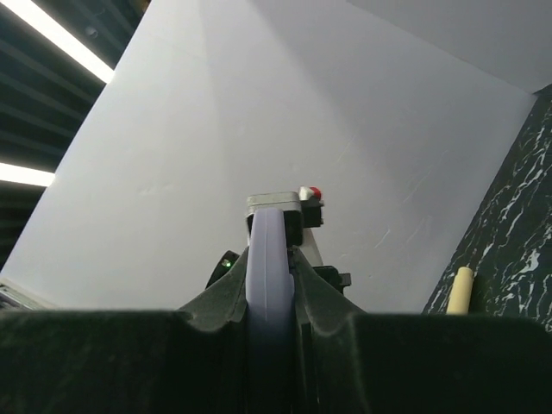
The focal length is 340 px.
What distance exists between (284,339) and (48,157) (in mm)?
2709

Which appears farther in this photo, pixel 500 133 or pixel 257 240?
pixel 500 133

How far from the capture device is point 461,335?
33 millimetres

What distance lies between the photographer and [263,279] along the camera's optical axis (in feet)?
0.316

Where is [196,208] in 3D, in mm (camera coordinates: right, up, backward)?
(-197, 5, -833)

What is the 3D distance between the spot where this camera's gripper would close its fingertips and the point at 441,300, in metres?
0.671

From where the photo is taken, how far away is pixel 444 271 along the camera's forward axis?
752 mm

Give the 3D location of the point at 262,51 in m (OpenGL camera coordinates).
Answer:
(-0.034, 0.395, -0.835)

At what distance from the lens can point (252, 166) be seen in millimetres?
830

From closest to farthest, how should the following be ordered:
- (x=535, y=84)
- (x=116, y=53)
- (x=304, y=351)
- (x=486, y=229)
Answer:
(x=304, y=351)
(x=486, y=229)
(x=535, y=84)
(x=116, y=53)

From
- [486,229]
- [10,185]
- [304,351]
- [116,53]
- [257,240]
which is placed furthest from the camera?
[10,185]

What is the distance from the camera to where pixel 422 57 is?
81.7cm

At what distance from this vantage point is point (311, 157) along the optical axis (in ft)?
2.700

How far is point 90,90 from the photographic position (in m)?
2.262

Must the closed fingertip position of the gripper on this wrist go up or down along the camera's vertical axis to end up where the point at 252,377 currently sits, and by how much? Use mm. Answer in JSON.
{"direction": "down", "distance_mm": 21}

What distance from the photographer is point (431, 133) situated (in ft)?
2.660

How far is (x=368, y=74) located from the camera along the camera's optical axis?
822 mm

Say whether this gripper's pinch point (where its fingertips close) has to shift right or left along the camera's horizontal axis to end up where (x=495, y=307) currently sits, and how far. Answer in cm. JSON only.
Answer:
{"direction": "right", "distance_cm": 35.4}

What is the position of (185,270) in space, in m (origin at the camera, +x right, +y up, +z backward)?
(-0.225, -0.147, -0.830)

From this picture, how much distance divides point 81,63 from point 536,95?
1939mm

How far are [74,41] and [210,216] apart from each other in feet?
4.624

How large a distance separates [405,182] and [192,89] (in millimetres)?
571

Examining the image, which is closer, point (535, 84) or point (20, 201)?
point (535, 84)

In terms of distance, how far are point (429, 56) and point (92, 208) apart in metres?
0.913

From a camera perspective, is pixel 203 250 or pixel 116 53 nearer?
pixel 203 250

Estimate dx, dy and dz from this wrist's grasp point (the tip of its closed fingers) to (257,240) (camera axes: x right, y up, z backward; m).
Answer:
(-0.005, 0.010, 0.035)

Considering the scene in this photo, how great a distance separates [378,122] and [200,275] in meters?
0.570
